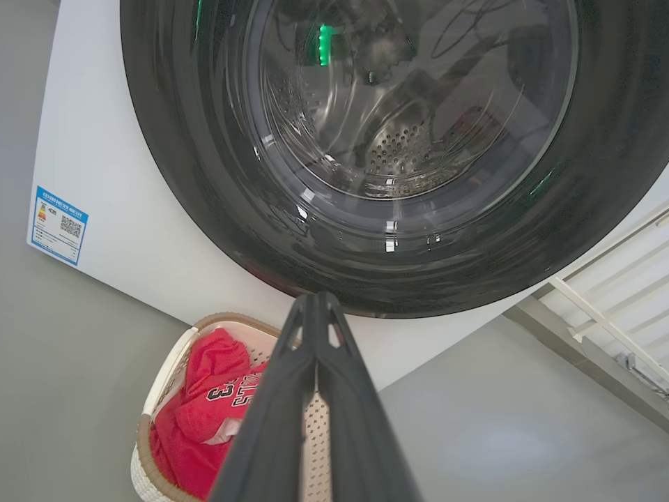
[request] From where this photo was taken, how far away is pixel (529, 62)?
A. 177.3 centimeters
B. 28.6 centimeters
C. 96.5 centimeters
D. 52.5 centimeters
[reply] B. 28.6 centimeters
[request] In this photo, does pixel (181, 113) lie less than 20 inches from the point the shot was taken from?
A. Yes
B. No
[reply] A. Yes
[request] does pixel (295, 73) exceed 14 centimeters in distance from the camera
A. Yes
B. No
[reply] A. Yes
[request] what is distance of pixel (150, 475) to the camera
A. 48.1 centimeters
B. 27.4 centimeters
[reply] B. 27.4 centimeters
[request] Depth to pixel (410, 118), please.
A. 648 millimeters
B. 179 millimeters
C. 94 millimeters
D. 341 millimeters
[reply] D. 341 millimeters
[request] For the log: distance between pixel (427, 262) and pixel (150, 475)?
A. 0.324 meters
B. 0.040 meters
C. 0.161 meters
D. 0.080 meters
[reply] A. 0.324 meters
